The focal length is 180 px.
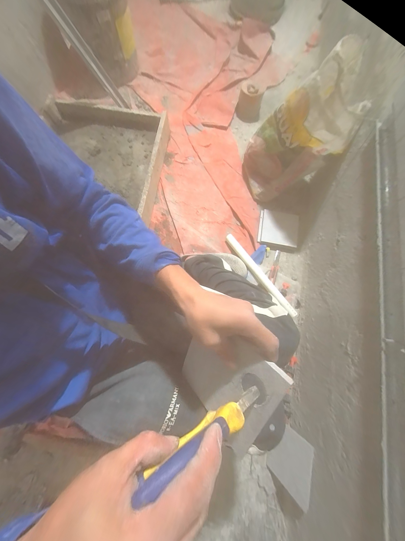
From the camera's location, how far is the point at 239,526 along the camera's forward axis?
583mm

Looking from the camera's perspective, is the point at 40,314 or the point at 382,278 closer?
the point at 40,314

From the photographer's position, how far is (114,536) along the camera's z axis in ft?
0.343

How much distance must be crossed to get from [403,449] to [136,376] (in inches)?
18.75

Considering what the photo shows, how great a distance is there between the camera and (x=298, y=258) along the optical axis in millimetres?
780

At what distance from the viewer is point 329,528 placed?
42.8 cm

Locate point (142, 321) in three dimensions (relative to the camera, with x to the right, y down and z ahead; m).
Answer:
(-0.111, 0.094, 0.339)

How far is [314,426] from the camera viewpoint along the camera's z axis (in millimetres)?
535

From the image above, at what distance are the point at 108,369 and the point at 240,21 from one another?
1.884m

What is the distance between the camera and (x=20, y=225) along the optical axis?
16.6 cm

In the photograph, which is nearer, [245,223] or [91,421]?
[91,421]

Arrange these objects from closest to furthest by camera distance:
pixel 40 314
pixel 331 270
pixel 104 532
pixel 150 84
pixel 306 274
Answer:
pixel 104 532 → pixel 40 314 → pixel 331 270 → pixel 306 274 → pixel 150 84

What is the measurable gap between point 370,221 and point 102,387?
69.9cm

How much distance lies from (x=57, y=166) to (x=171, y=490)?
31.6 cm

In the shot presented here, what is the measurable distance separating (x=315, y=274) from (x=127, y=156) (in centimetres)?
95.0

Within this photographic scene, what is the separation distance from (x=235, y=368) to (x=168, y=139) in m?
1.042

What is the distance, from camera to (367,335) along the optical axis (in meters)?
0.416

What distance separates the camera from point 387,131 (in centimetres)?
46.8

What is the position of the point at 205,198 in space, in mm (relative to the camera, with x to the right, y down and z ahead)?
(13, -329, 843)

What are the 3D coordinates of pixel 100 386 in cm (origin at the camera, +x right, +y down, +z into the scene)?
(-18.4, 20.8, 33.1)

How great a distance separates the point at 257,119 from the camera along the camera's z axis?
98.7 cm

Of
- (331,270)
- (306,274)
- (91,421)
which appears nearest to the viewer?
(91,421)

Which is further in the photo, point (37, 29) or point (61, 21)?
point (37, 29)
